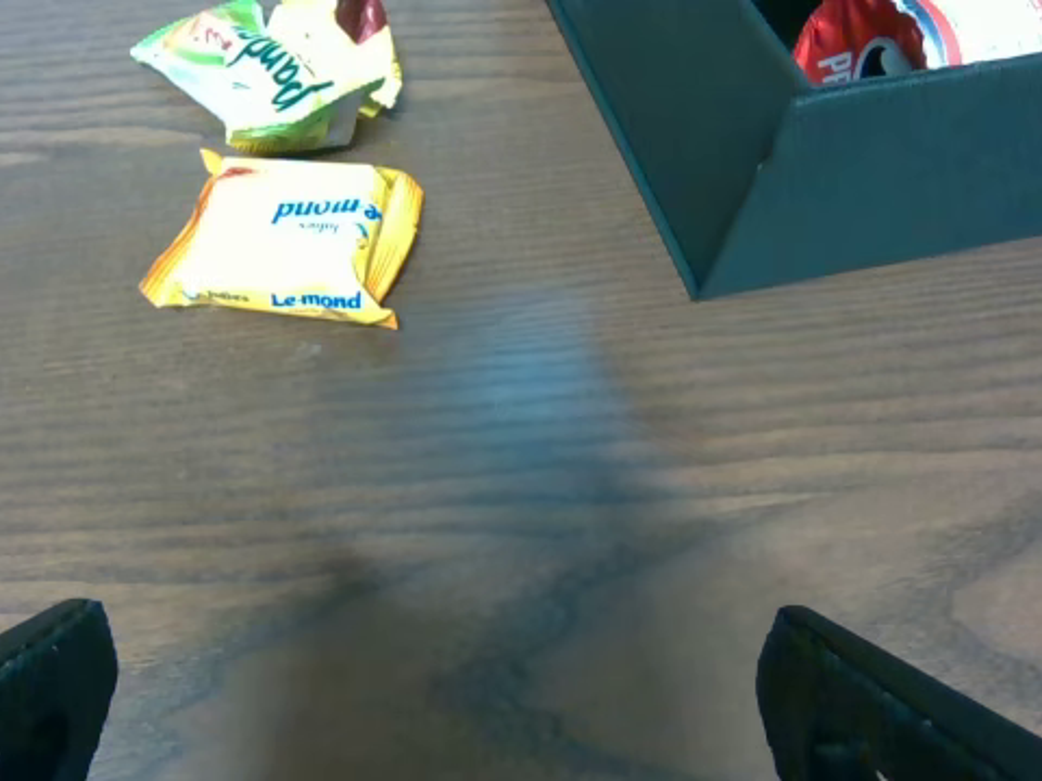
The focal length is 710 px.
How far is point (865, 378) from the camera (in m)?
0.213
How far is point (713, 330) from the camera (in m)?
0.224
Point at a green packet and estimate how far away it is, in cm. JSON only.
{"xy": [287, 90], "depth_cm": 23.7}
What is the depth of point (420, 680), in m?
0.174
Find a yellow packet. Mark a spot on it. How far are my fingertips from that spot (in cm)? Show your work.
Where the fingertips would meet: at (423, 639), depth: about 9.5 cm
Yellow packet: at (291, 241), depth: about 21.7 cm
Forward = object depth - fingertip depth = 21.7 - 9.5 = 12.2 cm
Right of the fingertips: about -4.2 cm
Down from the fingertips: about -7.9 cm
Distance = sqrt(forward^2 + right^2 + down^2) = sqrt(12.2^2 + (-4.2)^2 + (-7.9)^2) = 15.1 cm
